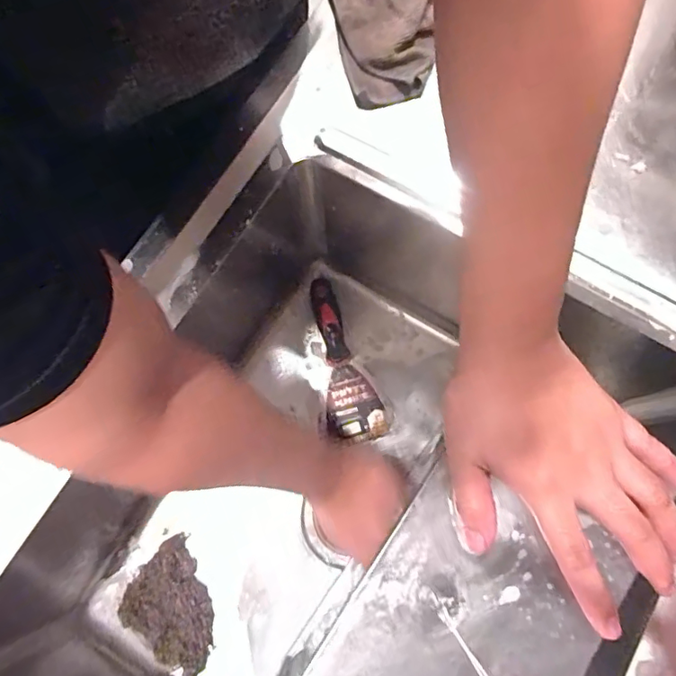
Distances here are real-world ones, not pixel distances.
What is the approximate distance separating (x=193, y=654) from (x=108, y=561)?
0.135m

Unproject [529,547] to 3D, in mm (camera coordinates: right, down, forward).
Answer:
(124, 135, 342)

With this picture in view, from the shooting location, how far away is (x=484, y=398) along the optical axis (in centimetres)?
32.4

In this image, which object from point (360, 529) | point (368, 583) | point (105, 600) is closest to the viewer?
point (368, 583)

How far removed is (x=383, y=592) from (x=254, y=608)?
0.311 m

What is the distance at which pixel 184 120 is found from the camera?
0.451 meters

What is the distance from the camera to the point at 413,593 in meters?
0.336

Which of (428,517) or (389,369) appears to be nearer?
(428,517)

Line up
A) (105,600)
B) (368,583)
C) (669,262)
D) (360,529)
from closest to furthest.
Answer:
(368,583), (669,262), (360,529), (105,600)

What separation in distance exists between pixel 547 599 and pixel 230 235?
35.6 centimetres

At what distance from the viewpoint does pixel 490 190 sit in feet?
0.954

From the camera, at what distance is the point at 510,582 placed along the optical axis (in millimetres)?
336

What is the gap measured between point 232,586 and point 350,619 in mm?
303

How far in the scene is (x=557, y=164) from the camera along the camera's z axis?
27.4 cm

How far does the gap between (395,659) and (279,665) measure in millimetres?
303

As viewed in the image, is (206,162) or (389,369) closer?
(206,162)

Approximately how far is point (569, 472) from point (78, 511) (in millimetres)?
504

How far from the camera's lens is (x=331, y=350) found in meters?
0.641

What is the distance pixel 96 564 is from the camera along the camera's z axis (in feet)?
1.857

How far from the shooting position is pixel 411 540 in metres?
0.345

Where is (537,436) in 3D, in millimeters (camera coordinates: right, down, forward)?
(121, 60, 322)

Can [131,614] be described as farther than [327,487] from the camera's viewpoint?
Yes

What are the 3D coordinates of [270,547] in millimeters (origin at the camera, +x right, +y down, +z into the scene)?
(-80, 246, 621)
